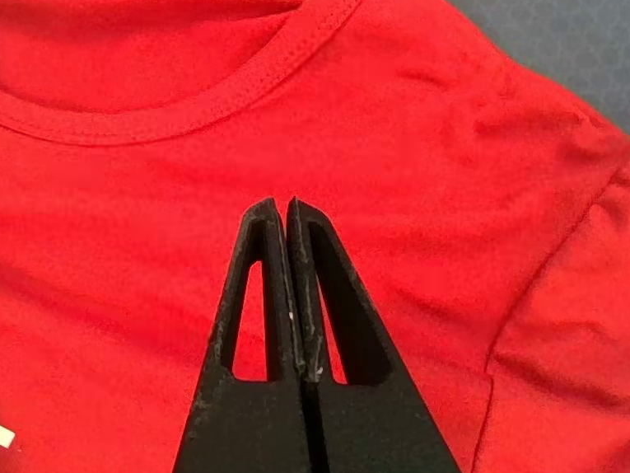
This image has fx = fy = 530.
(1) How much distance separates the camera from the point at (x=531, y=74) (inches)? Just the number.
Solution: 7.8
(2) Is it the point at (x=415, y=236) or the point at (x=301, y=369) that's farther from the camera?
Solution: point at (x=415, y=236)
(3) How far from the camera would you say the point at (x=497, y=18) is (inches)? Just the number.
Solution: 8.0
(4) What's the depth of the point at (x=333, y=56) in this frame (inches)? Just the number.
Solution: 7.7
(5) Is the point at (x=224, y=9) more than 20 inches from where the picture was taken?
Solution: no
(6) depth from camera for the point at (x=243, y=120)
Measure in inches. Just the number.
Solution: 7.7
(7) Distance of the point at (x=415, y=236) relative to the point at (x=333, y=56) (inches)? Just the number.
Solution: 2.8
